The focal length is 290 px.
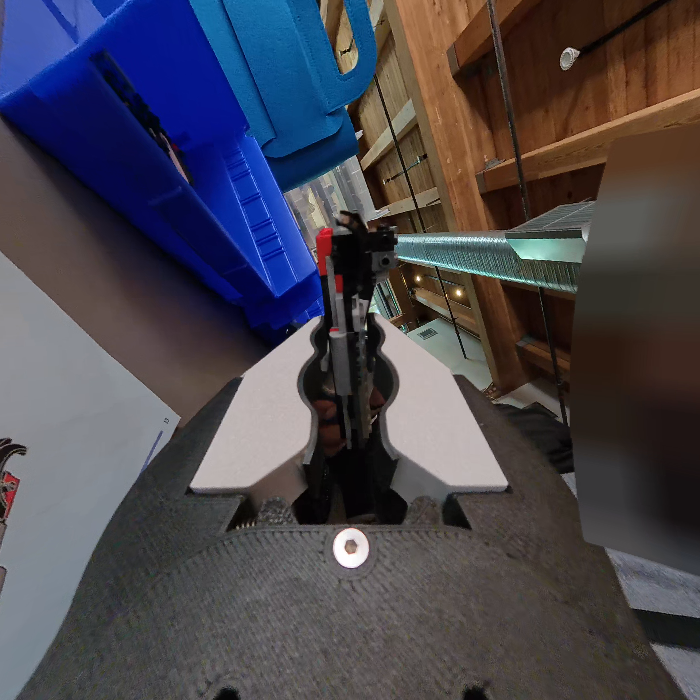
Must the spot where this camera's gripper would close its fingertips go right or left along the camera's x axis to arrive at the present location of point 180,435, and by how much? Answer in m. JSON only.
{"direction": "left", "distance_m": 0.044}

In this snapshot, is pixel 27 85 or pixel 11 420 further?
pixel 27 85

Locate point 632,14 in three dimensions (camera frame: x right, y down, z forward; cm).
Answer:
(179.4, -213.2, 186.5)

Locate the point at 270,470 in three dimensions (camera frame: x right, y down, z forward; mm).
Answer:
(-18, 27, 67)

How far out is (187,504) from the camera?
61 millimetres

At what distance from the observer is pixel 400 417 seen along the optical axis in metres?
0.080

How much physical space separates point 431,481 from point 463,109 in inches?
173.17

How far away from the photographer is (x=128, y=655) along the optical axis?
4.0cm

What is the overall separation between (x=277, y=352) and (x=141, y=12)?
16.74 inches

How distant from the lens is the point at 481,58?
10.073 feet

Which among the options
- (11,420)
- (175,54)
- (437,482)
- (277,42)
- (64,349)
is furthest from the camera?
(277,42)

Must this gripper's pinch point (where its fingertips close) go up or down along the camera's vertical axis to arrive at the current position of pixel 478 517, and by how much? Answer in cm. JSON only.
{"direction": "down", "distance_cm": 4.9}

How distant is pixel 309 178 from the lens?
0.525 meters

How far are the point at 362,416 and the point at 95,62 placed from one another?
0.403 m

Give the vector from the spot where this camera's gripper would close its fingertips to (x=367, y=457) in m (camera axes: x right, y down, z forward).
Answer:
(0.022, 0.153, 0.221)

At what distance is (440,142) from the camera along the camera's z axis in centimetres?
337.0

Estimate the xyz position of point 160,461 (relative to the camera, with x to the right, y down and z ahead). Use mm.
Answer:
(-45, 26, 69)

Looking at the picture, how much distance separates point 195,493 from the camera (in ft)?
0.207

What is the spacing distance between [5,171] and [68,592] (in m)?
0.166

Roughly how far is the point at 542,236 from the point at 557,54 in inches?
67.38

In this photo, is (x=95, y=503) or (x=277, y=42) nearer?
(x=95, y=503)

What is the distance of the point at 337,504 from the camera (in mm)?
347

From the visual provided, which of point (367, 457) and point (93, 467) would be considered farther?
point (367, 457)

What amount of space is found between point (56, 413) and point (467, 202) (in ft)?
14.117

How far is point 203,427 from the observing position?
7.8cm

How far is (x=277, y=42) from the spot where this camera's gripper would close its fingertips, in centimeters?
50.5

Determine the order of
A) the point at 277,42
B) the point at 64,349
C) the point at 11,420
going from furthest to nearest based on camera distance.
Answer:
the point at 277,42, the point at 64,349, the point at 11,420
